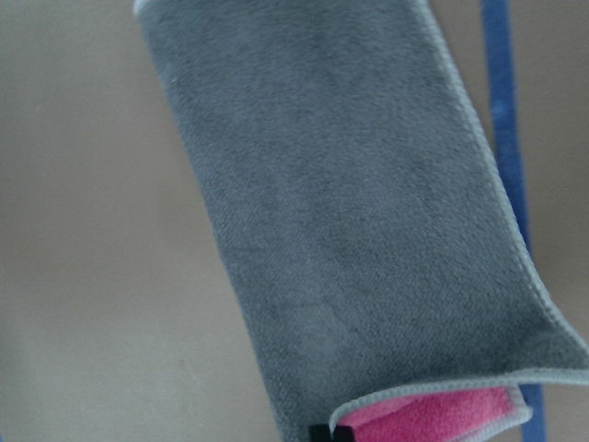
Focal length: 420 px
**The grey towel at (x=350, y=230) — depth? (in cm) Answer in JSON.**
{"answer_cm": 19.9}

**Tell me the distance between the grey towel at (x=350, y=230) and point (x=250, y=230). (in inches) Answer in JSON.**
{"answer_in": 2.0}

